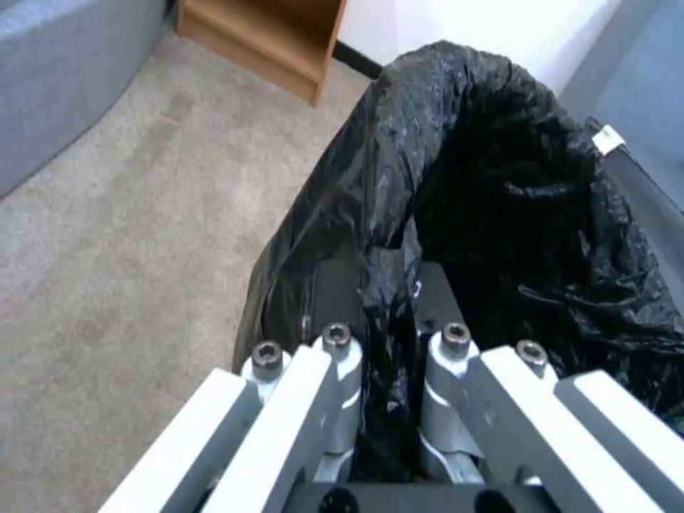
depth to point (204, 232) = 24.4 inches
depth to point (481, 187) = 8.1 inches
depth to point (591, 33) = 45.8 inches
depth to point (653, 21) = 39.8 inches
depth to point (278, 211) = 28.4 inches
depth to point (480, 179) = 8.0 inches
